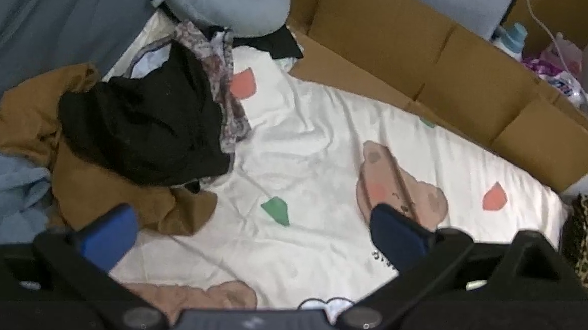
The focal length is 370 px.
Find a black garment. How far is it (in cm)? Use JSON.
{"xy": [153, 129], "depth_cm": 49.2}
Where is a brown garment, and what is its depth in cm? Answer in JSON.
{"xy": [24, 124], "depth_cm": 46.9}
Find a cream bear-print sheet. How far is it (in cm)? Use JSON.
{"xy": [325, 154], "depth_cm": 65.8}
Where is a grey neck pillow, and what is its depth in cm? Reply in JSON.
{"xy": [257, 10], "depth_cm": 70.0}
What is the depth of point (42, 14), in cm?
49.6
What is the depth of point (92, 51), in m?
0.598
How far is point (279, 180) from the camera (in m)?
0.621
